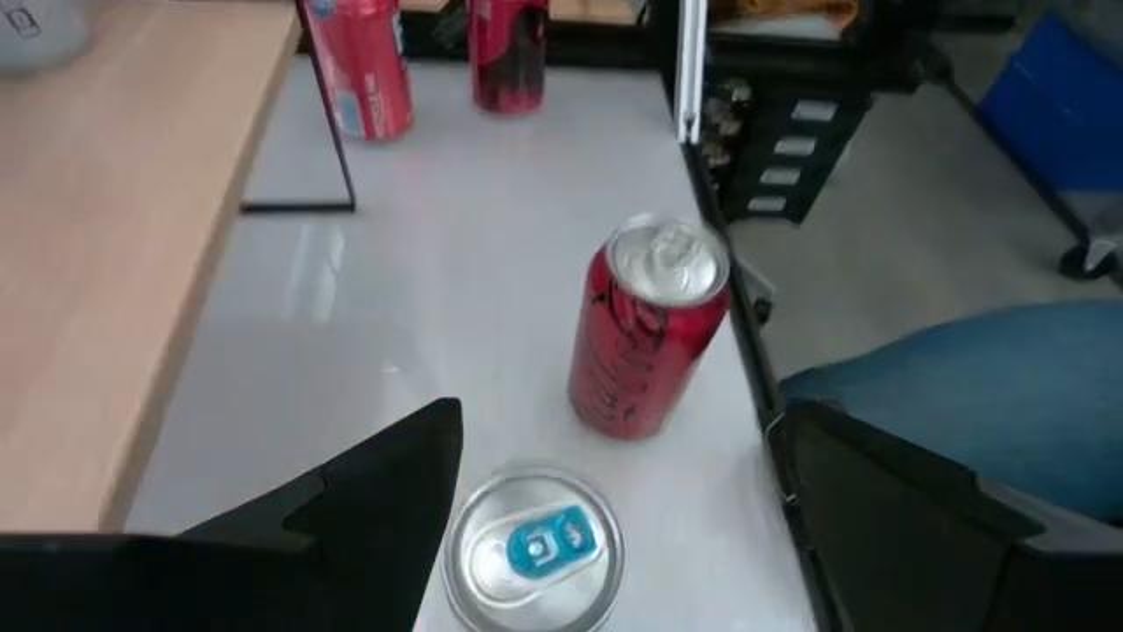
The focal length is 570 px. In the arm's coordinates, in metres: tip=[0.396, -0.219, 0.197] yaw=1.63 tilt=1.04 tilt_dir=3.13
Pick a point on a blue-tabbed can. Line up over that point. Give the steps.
Blue-tabbed can: at (532, 545)
Where the gripper would land: (575, 534)
Error right in the picture ≈ -0.012 m
Error up in the picture ≈ -0.003 m
Picture right, in the arm's axes = (cos(yaw), sin(yaw)) = (cos(1.63), sin(1.63)) = (-0.059, 0.998)
Picture up, in the arm's axes = (-sin(yaw), cos(yaw)) = (-0.998, -0.059)
Move = error right * picture right + error up * picture up = -0.012 * (-0.059, 0.998) + (-0.003) * (-0.998, -0.059) = (0.004, -0.012) m
Target = tip + move = (0.396, -0.219) + (0.004, -0.012) = (0.400, -0.231) m
Distance to move = sqrt(0.004^2 + (-0.012)^2) = 0.013 m
Lined up to begin with (within 0.02 m)? 0.013 < 0.02, so yes
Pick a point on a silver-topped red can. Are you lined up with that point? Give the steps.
Silver-topped red can: at (644, 348)
Where the gripper would land: (575, 534)
Error right in the picture ≈ 0.036 m
Error up in the picture ≈ 0.093 m
Picture right, in the arm's axes = (cos(yaw), sin(yaw)) = (cos(1.63), sin(1.63)) = (-0.059, 0.998)
Picture up, in the arm's axes = (-sin(yaw), cos(yaw)) = (-0.998, -0.059)
Move = error right * picture right + error up * picture up = 0.036 * (-0.059, 0.998) + 0.093 * (-0.998, -0.059) = (-0.095, 0.030) m
Target = tip + move = (0.396, -0.219) + (-0.095, 0.030) = (0.301, -0.189) m
Distance to move = sqrt((-0.095)^2 + 0.030^2) = 0.100 m
Lined up (within 0.02 m)? 0.100 >= 0.02, so no
